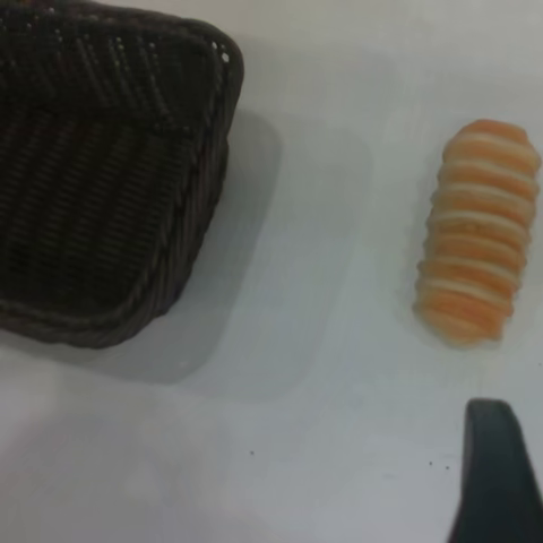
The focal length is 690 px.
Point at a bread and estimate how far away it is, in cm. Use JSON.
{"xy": [477, 231], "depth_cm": 41.0}
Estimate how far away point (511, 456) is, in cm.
10.2
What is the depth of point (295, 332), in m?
0.440
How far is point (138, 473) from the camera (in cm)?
41.7
